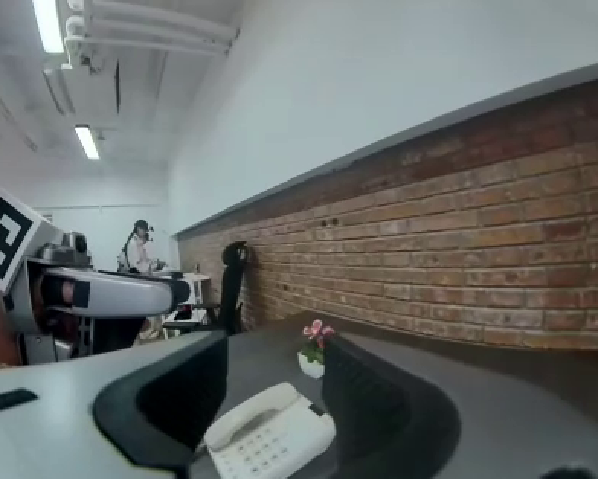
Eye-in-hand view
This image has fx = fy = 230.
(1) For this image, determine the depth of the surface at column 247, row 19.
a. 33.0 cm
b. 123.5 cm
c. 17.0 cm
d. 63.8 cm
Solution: b
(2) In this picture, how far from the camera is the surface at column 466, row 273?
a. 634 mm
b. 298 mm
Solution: a
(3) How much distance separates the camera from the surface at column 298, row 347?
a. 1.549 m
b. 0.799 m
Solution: b
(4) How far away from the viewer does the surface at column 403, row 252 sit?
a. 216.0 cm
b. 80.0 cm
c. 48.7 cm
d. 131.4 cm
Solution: b
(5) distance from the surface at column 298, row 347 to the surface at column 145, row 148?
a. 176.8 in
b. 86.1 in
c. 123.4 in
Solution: a
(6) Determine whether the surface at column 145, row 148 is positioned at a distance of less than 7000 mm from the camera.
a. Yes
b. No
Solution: a
